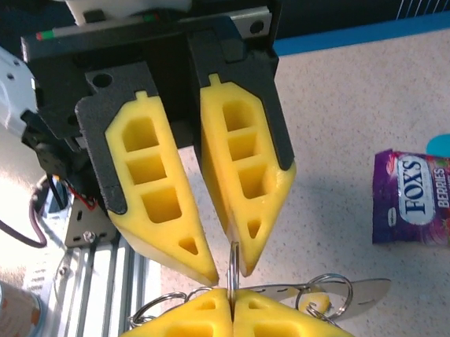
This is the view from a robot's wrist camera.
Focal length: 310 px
- Suppose a half-photo thumbnail must include the candy packet near 426,195. Which half, left or right, should it show?
1: left 2: right
- 2
- To get rid of the candy packet near 426,195 with a single half-width crop, which side should I cut away, left or right?
1: left 2: right
- 2
